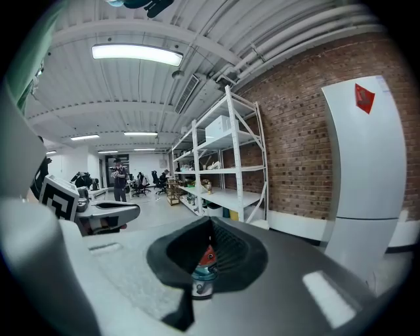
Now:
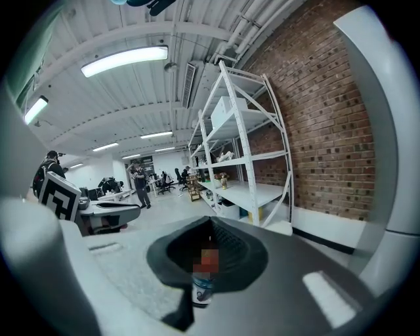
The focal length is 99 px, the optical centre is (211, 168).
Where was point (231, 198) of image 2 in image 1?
[219, 202]
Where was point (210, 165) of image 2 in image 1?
[198, 172]
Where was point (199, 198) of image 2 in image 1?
[179, 203]
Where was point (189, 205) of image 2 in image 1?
[168, 209]
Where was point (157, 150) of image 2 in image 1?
[136, 149]
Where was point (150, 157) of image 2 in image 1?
[127, 156]
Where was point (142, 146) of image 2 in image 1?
[121, 142]
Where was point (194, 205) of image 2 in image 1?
[173, 209]
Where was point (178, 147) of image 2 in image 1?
[158, 149]
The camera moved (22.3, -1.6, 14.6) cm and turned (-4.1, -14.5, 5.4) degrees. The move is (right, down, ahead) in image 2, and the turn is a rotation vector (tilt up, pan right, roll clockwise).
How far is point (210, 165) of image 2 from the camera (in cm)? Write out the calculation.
Same point in image 1: (198, 172)
Lens distortion: small
With the camera's turn undone = (198, 172) rotated by (4.1, 14.5, -5.4) degrees = (223, 165)
Shift in x = 223 − 210 = 13 px
Pixels from centre = 223 − 211 = 12 px
Depth = (focal length × move right − pixels from centre × move ahead) / shift = (99 × 22.3 − 12 × 14.6) / 13 = (2207.7 − 175.2) / 13 = 2032.5 / 13 = 156.3 cm
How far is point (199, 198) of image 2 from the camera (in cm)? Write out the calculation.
Same point in image 1: (179, 203)
Lens distortion: small
With the camera's turn undone = (179, 203) rotated by (4.1, 14.5, -5.4) degrees = (208, 195)
Shift in x = 208 − 199 = 9 px, too small to triangulate
Depth by eye ≈ 308.5 cm
